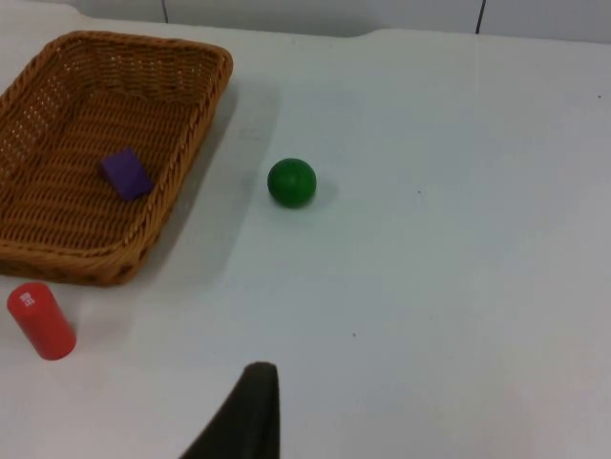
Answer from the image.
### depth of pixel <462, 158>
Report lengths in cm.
Somewhere near 57.9 centimeters.

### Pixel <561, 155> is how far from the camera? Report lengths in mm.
581 millimeters from the camera.

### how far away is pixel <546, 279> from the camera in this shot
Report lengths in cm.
47.9 centimeters, roughly.

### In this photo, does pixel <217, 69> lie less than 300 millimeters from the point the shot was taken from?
no

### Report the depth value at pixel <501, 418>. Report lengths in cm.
Somewhere near 40.1 centimeters.

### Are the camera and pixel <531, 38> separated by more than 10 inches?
yes

